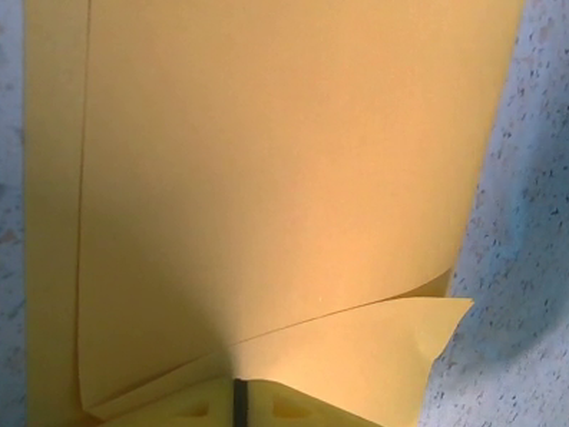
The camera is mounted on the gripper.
Of the pair the spot at (x=294, y=303) and the spot at (x=99, y=215), the one farther out is the spot at (x=294, y=303).
Of the pair the spot at (x=197, y=132) and the spot at (x=566, y=83), the one farther out is the spot at (x=566, y=83).
Of the pair the spot at (x=538, y=184) and the spot at (x=361, y=297), the one farther out is the spot at (x=538, y=184).
The depth at the spot at (x=541, y=179) is 16 centimetres.
The real-world distance between the spot at (x=541, y=179) and the spot at (x=294, y=303) is approximately 10 centimetres.
